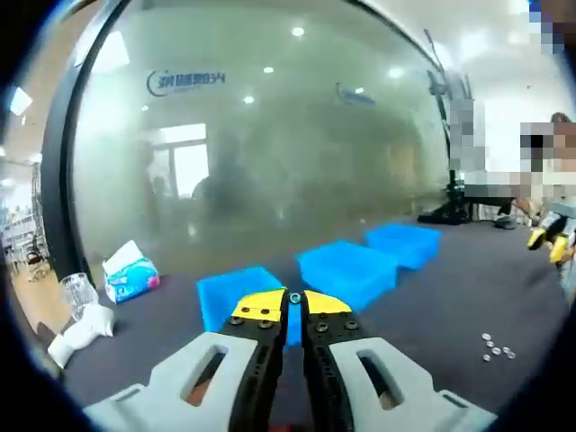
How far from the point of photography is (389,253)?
0.366m

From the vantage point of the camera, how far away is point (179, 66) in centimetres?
35.8

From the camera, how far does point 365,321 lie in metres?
0.214

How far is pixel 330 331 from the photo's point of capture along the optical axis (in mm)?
63

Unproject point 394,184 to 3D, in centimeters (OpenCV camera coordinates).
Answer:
(45.9, -11.3, 78.3)

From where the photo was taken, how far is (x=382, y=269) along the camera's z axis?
0.834ft

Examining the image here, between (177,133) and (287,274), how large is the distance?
0.435m

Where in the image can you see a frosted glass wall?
(288, 153)

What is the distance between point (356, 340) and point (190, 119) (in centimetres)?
53.4

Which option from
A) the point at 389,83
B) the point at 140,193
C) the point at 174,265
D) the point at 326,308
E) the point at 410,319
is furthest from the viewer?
the point at 389,83

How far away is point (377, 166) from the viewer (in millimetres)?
720

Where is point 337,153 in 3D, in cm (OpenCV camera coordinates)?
(14.9, -18.9, 62.2)

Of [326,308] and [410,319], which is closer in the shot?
[326,308]

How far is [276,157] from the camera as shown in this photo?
1.716 feet

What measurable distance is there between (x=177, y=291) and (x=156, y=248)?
14.3cm

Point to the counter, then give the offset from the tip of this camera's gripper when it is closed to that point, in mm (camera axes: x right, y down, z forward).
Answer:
(432, 297), offset (219, 89, 93)

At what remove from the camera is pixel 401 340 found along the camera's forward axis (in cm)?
15.9

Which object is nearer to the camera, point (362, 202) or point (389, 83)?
point (362, 202)

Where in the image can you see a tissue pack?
(130,270)

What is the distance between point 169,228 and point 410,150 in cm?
109.5
